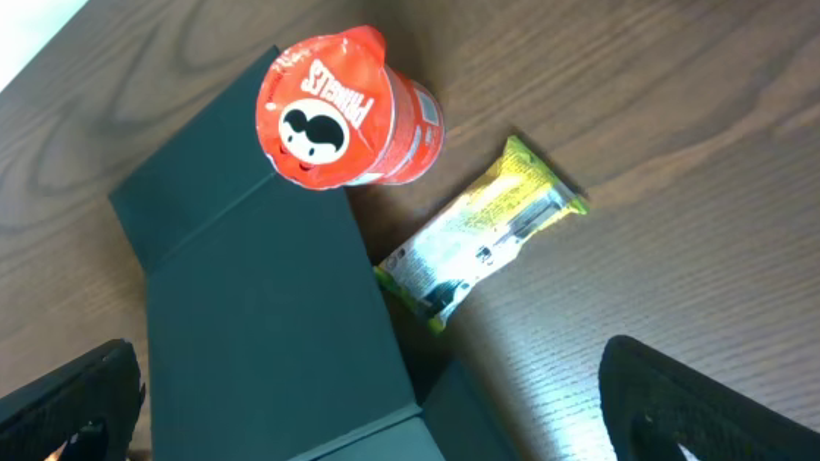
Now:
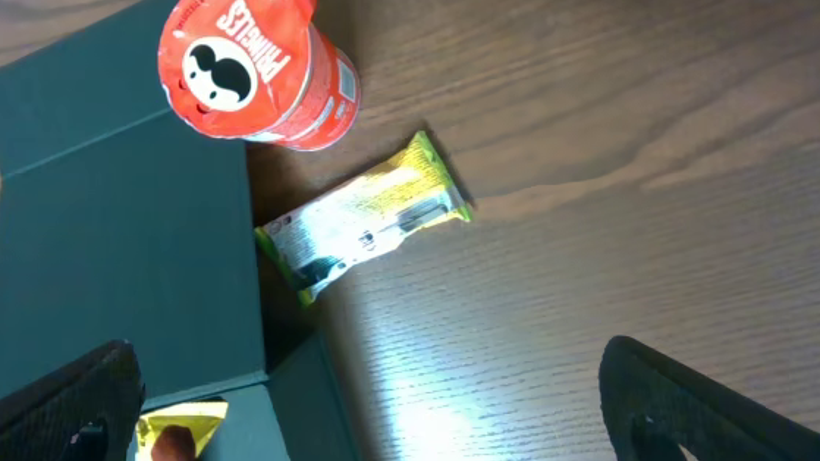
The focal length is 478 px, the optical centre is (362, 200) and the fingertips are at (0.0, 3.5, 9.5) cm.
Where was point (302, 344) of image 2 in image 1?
[445, 371]
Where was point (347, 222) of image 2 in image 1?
[459, 242]
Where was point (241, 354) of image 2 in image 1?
[388, 393]
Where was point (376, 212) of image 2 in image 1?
[486, 225]
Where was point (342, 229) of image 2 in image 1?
[457, 250]
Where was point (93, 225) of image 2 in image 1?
[230, 295]
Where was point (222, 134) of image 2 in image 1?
[327, 185]
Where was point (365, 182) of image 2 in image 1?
[469, 199]
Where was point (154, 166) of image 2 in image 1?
[271, 230]
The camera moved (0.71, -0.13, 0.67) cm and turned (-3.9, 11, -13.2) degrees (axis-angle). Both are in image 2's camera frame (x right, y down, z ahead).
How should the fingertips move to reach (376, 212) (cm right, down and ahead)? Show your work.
Match in image 1: (486, 225)
Lens distortion: small, but there's too little parallax to triangulate reliably
Estimated depth ≈ 26.7 cm
Right of the camera = (x - centre x) × depth / focal length = (376 - 362) × 26.7 / 478 = 0.8 cm
Down from the camera = (y - centre y) × depth / focal length = (212 - 200) × 26.7 / 478 = 0.7 cm
From the fingertips = (right, down, depth) - fingertips = (0.8, 0.7, 26.7) - (0.0, 3.5, 9.5) = (0.8, -2.8, 17.2) cm
Would closing now pinch that exact spot? no
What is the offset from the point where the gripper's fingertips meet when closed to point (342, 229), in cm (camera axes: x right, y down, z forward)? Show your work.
Match in image 1: (457, 250)
Lens distortion: small
Corrected for the turn = (457, 250) rotated by (3.9, -11, 13.2) degrees = (355, 226)
Parallax in x = 355 - 342 = 13 px
Pixels from centre = 355 - 362 = -7 px
Depth = (focal length × move right - pixels from centre × move ahead) / parallax = (478 × 0.71 - (-7) × 0.67) / 13 = (339.38 - (-4.69)) / 13 = 344.07 / 13 = 26.5 cm
Right of the camera = (x - centre x) × depth / focal length = (342 - 362) × 26.5 / 478 = -1.1 cm
Down from the camera = (y - centre y) × depth / focal length = (229 - 200) × 26.5 / 478 = 1.6 cm
From the fingertips = (right, down, depth) - fingertips = (-1.1, 1.6, 26.5) - (0.0, 3.5, 9.5) = (-1.1, -1.9, 17.0) cm
Would closing now pinch that exact spot? no
